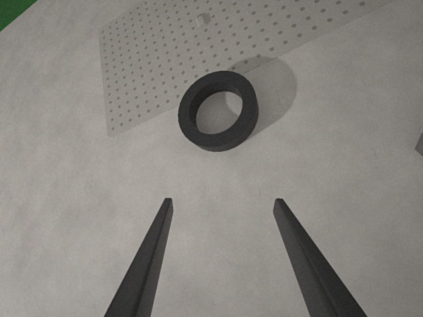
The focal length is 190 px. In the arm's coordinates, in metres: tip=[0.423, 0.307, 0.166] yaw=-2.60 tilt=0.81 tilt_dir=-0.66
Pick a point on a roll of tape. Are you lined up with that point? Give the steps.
Roll of tape: at (205, 91)
Where the gripper would land if it went straight down: (246, 206)
Gap right in the picture ≈ -0.049 m
Gap up in the picture ≈ 0.163 m
Picture right, in the arm's axes = (cos(yaw), sin(yaw)) = (cos(-2.60), sin(-2.60)) = (-0.857, -0.516)
Picture up, in the arm's axes = (-sin(yaw), cos(yaw)) = (0.516, -0.857)
Move = gap right × picture right + gap up × picture up = -0.049 × (-0.857, -0.516) + 0.163 × (0.516, -0.857) = (0.126, -0.114) m
Goal = tip + move = (0.423, 0.307) + (0.126, -0.114) = (0.549, 0.193) m
Distance to move = √(0.126² + (-0.114)²) = 0.170 m
Lined up (within 0.02 m)? 0.170 ≥ 0.02, so no
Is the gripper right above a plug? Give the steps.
Plug: at (200, 21)
Where the gripper would land if it went straight down: (246, 206)
Gap right in the picture ≈ -0.063 m
Gap up in the picture ≈ 0.306 m
Picture right, in the arm's axes = (cos(yaw), sin(yaw)) = (cos(-2.60), sin(-2.60)) = (-0.857, -0.516)
Picture up, in the arm's axes = (-sin(yaw), cos(yaw)) = (0.516, -0.857)
Move = gap right × picture right + gap up × picture up = -0.063 × (-0.857, -0.516) + 0.306 × (0.516, -0.857) = (0.212, -0.230) m
Goal = tip + move = (0.423, 0.307) + (0.212, -0.230) = (0.635, 0.077) m
Distance to move = √(0.212² + (-0.230)²) = 0.313 m
Lined up (within 0.02 m)? 0.313 ≥ 0.02, so no
